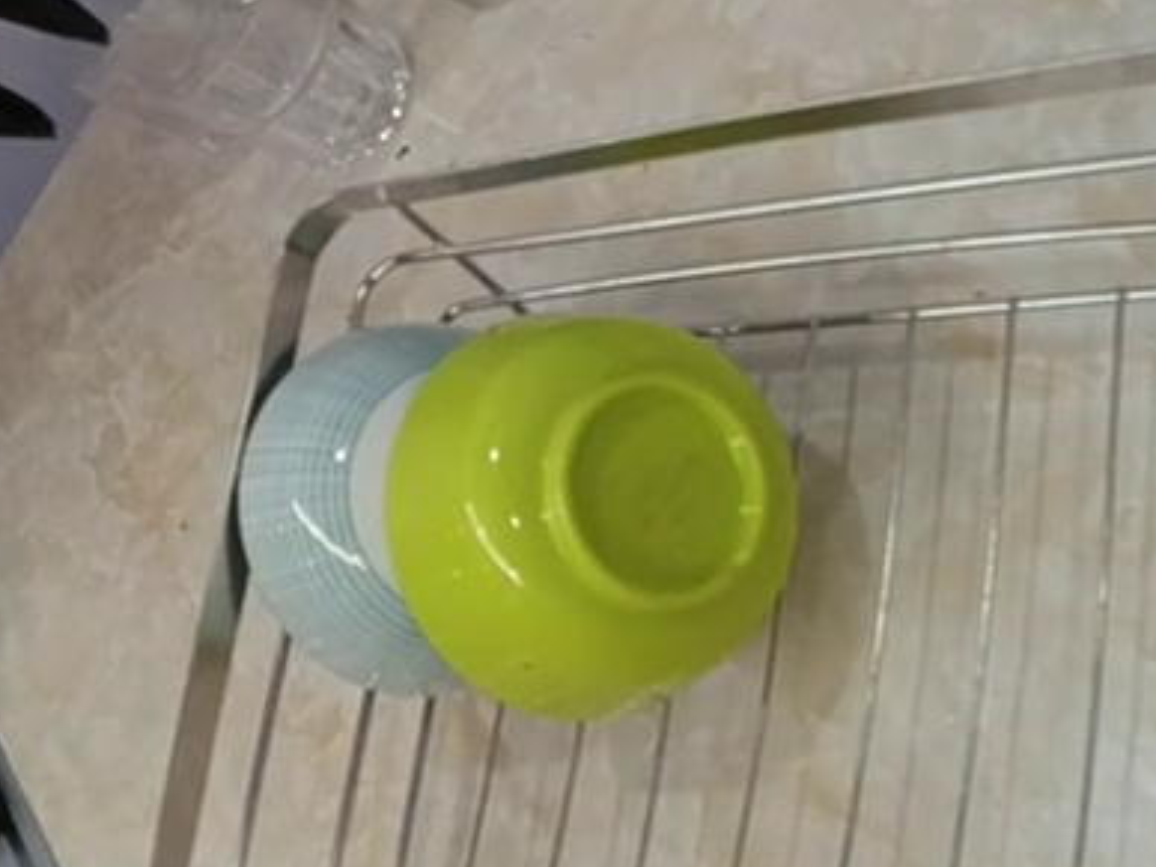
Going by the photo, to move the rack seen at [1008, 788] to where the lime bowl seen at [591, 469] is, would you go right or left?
Left

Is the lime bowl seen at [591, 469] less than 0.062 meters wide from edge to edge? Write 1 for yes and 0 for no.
0

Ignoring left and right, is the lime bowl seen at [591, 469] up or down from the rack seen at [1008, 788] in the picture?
Up

